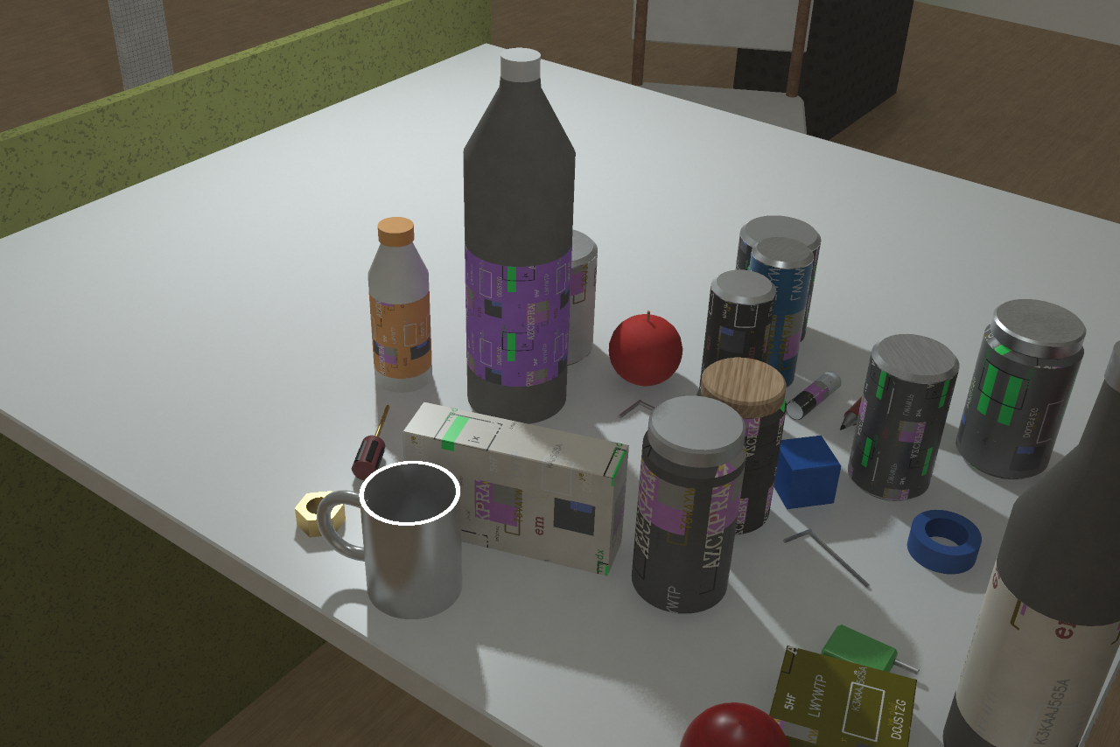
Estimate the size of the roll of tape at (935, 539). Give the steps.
Actual size ≈ 5.1 cm
Edge pixels: (909, 533), (979, 550)
Apparent size = √((979 − 909)² + (550 − 533)²) = 72 px
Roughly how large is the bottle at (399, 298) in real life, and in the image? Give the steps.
Actual size ≈ 15.9 cm
Edge pixels: (395, 217), (404, 392)
Apparent size = √((404 − 395)² + (392 − 217)²) = 175 px
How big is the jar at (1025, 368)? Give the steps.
Actual size ≈ 14.7 cm
Edge pixels: (991, 475), (1047, 302)
Apparent size = √((1047 − 991)² + (475 − 302)²) = 182 px
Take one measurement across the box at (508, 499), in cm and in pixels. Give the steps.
Actual size ≈ 10.0 cm
Edge pixels: (498, 549), (525, 423)
Apparent size = √((525 − 498)² + (549 − 423)²) = 129 px
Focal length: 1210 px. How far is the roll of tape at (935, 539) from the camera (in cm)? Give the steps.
Depth = focal length × actual size ÷ apparent size = 1210 × 5.1 ÷ 72 = 85.7 cm
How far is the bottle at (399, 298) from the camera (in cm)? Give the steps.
Depth = focal length × actual size ÷ apparent size = 1210 × 15.9 ÷ 175 = 109.9 cm
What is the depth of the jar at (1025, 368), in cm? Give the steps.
Depth = focal length × actual size ÷ apparent size = 1210 × 14.7 ÷ 182 = 97.7 cm
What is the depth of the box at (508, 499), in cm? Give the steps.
Depth = focal length × actual size ÷ apparent size = 1210 × 10.0 ÷ 129 = 93.8 cm
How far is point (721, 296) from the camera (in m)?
0.976
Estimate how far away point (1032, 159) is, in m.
3.831
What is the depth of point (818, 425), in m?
1.056
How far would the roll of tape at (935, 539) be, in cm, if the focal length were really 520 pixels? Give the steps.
Depth = focal length × actual size ÷ apparent size = 520 × 5.1 ÷ 72 = 36.8 cm
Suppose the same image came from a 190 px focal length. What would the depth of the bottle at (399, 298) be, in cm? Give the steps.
Depth = focal length × actual size ÷ apparent size = 190 × 15.9 ÷ 175 = 17.3 cm
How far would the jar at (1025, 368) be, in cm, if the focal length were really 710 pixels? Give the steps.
Depth = focal length × actual size ÷ apparent size = 710 × 14.7 ÷ 182 = 57.3 cm
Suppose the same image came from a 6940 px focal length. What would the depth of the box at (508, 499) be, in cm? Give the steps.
Depth = focal length × actual size ÷ apparent size = 6940 × 10.0 ÷ 129 = 538.0 cm
